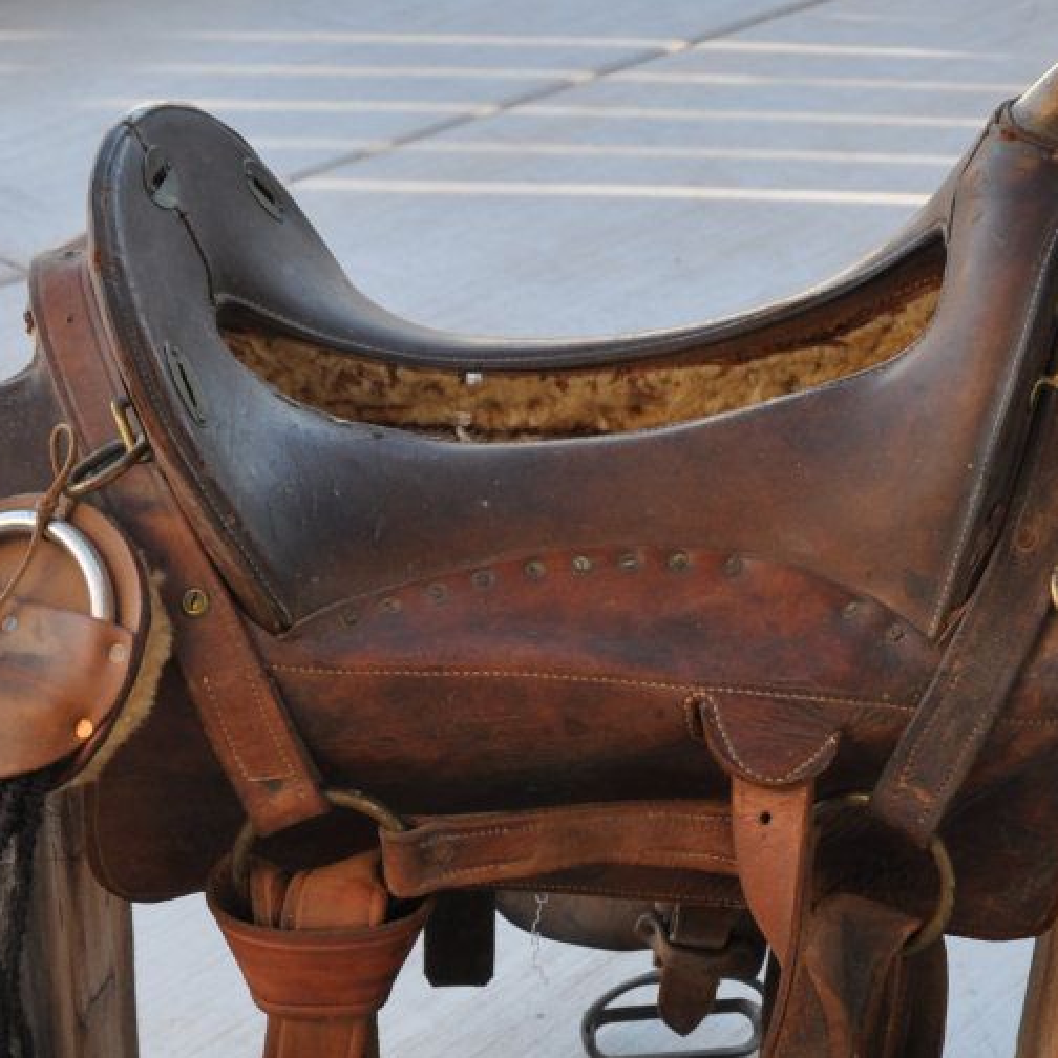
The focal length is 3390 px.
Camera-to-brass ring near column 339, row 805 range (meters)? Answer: Depth: 1.61 m.
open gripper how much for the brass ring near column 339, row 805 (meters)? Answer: Around 0.08 m across.
